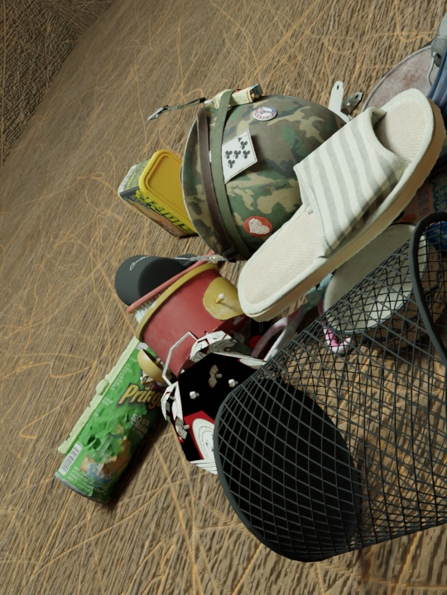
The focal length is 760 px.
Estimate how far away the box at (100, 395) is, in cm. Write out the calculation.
Opposite edges: (134, 339), (59, 452)
Actual span parallel to the image plane ~ 17.7 cm
Apparent span = sqrt((134 - 59)**2 + (452 - 339)**2) = 136 px
Distance from the camera = focal length * actual span / apparent span = 760 * 17.7 / 136 = 98.9 cm
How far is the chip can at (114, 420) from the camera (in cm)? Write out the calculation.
Opposite edges: (137, 343), (55, 477)
Actual span parallel to the image plane ~ 18.8 cm
Apparent span = sqrt((137 - 55)**2 + (477 - 343)**2) = 157 px
Distance from the camera = focal length * actual span / apparent span = 760 * 18.8 / 157 = 91.0 cm
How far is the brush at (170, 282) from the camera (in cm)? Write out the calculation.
Opposite edges: (128, 313), (208, 255)
Actual span parallel to the image plane ~ 13.2 cm
Apparent span = sqrt((208 - 128)**2 + (313 - 255)**2) = 99 px
Distance from the camera = focal length * actual span / apparent span = 760 * 13.2 / 99 = 101.3 cm
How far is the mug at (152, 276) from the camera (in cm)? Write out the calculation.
Opposite edges: (120, 300), (186, 258)
Actual span parallel to the image plane ~ 11.0 cm
Apparent span = sqrt((186 - 120)**2 + (300 - 258)**2) = 78 px
Distance from the camera = focal length * actual span / apparent span = 760 * 11.0 / 78 = 107.2 cm
